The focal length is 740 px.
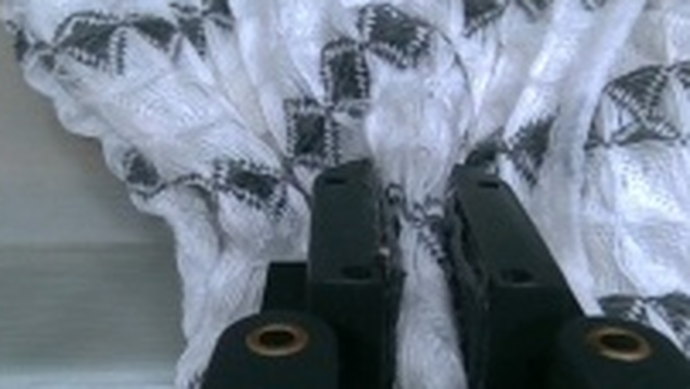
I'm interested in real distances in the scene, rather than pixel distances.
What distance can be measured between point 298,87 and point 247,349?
1.61 inches

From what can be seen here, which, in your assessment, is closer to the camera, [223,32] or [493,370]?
[493,370]

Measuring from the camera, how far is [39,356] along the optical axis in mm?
114

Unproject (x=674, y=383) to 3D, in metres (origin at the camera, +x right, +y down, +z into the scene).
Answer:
(0.029, 0.017, 0.064)

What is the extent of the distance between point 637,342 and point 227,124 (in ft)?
0.184

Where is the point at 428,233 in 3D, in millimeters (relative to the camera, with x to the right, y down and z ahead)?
(10, 5, 92)

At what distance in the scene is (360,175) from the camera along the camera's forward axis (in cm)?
9.2

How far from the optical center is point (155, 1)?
0.103 m

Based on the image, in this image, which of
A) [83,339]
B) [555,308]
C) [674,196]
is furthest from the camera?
[83,339]

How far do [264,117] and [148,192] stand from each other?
0.060 ft

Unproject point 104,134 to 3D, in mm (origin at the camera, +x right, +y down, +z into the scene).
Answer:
(-32, -8, 99)

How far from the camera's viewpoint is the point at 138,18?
0.102m

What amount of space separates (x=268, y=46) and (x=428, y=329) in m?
0.043

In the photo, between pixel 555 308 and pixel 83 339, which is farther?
pixel 83 339

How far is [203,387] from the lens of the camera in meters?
0.065

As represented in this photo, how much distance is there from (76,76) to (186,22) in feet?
0.054

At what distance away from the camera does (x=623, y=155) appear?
3.78 inches

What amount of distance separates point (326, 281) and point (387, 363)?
0.040ft

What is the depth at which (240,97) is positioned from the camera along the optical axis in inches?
3.90

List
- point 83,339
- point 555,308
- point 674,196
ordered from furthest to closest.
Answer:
point 83,339 > point 674,196 > point 555,308

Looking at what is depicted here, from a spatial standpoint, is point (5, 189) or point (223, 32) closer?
point (223, 32)

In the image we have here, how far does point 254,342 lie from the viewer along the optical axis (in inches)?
2.78

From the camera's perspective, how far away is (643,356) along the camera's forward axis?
68 mm
